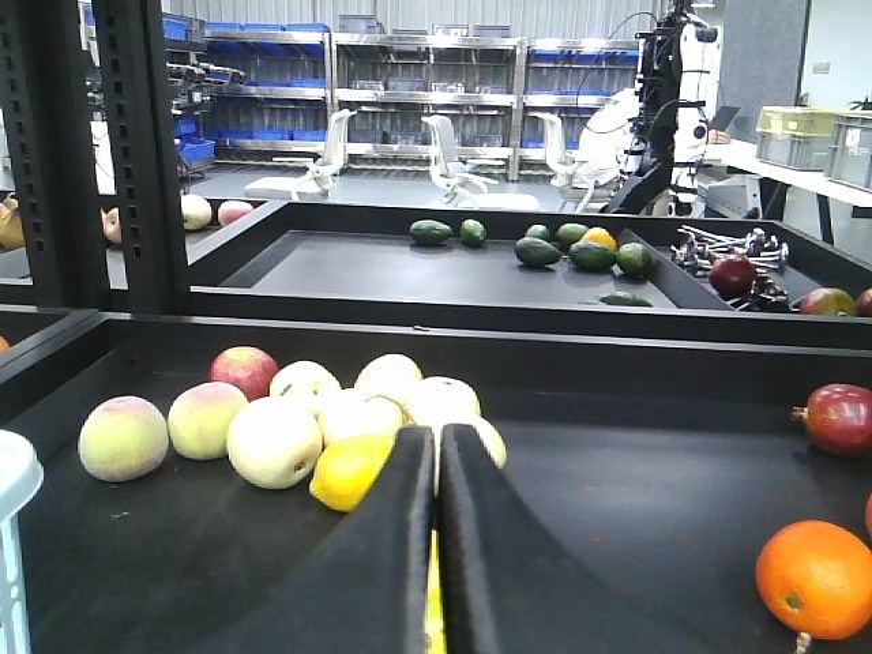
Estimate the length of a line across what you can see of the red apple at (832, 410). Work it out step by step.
Actual size ≈ 7.1 cm
Edges: (832, 384), (832, 453)
Size in the image = 453 - 384 = 69 px
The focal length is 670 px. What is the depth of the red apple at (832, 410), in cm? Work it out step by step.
Depth = focal length * actual size / size in the image = 670 * 7.1 / 69 = 68.9 cm
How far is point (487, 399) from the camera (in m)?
0.822
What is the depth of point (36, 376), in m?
0.723
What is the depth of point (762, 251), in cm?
148.0
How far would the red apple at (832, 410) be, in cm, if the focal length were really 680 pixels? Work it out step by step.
Depth = focal length * actual size / size in the image = 680 * 7.1 / 69 = 70.0 cm
